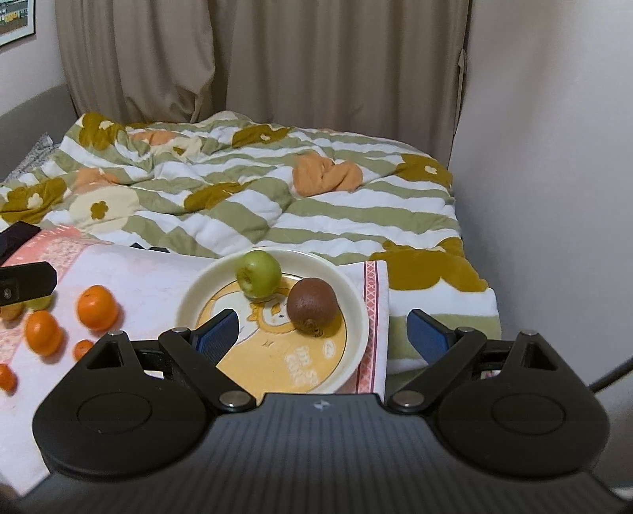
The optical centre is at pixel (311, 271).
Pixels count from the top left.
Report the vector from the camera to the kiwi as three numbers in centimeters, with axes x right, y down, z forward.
(-0.7, 6.2, 28.6)
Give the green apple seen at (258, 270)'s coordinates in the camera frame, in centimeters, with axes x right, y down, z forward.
(-6.5, 2.8, 30.5)
